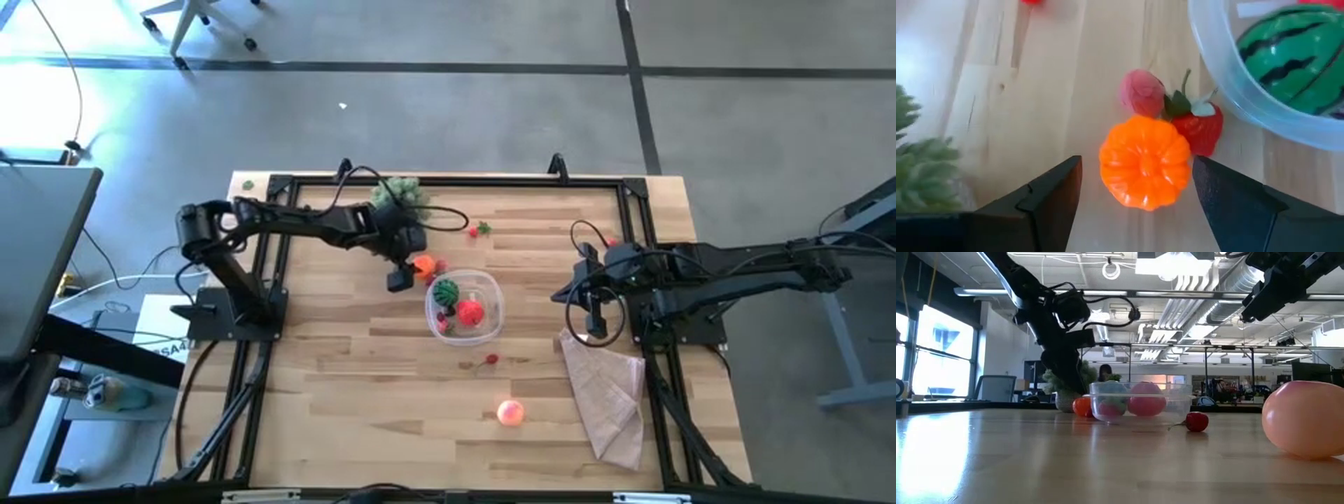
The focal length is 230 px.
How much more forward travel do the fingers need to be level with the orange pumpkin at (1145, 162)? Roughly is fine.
0.01 m
